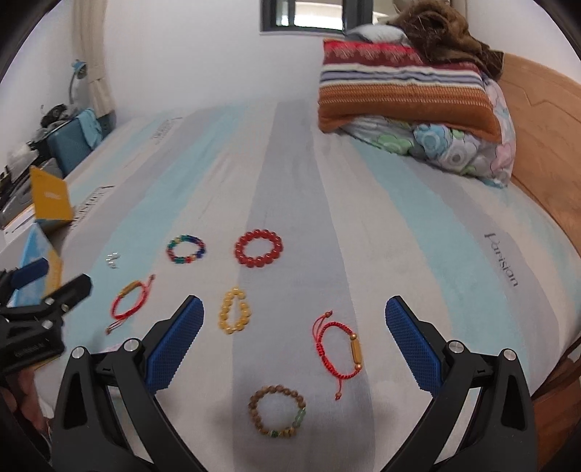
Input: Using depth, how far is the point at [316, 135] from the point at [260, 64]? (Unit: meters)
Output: around 0.582 m
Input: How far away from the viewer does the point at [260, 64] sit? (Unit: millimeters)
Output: around 871 mm
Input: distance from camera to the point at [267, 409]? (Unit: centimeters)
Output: around 17.8 cm
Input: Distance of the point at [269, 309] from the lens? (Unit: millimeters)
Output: around 264 mm
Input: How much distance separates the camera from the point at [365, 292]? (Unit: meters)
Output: around 0.283 m
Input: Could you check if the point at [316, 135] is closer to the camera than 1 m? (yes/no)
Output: yes
